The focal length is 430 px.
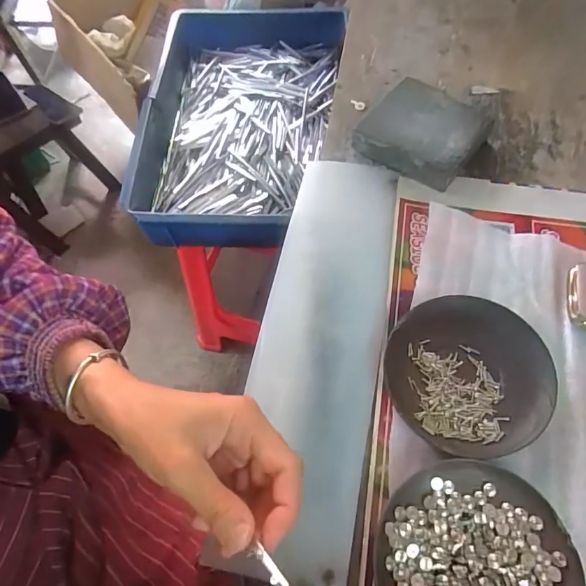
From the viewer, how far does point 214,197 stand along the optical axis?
579 millimetres

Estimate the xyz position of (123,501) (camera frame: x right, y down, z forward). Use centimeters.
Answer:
(-12.9, 15.9, 33.4)

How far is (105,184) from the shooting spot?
1.22 metres

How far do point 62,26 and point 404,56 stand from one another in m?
0.82

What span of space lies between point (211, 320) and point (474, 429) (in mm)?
628

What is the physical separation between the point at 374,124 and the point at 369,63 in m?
0.14

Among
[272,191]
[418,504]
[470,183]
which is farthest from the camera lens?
[272,191]

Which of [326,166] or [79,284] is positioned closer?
[79,284]

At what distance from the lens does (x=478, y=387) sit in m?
0.30

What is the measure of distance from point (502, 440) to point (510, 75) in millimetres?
409

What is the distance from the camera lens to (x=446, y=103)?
0.43 metres

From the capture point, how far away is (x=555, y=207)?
38.9 cm

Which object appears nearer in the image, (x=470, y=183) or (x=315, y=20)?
(x=470, y=183)

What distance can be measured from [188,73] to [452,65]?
0.41 metres

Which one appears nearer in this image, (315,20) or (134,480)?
(134,480)

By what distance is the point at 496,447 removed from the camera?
279 mm

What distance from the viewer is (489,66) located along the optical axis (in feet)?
1.64

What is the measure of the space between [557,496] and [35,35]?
6.117ft

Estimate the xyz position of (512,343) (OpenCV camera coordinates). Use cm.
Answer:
(16.2, 3.8, 31.1)

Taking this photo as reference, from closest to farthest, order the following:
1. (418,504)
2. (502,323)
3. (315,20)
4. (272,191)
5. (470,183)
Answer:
(418,504) → (502,323) → (470,183) → (272,191) → (315,20)

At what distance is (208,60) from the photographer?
729 millimetres

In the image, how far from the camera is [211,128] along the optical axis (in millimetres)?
646

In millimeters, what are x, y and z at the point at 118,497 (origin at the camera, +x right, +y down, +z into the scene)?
(-133, 156, 334)
